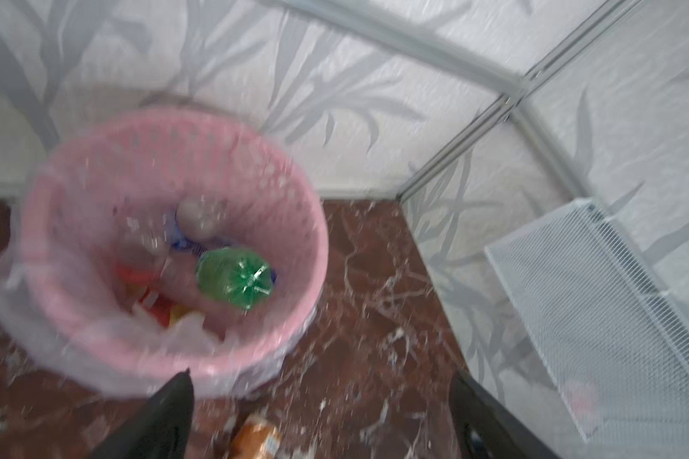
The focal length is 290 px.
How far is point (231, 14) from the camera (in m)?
0.345
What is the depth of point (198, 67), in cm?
38.7
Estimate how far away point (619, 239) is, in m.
0.476
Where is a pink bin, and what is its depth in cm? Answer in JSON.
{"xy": [160, 155], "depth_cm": 34.5}
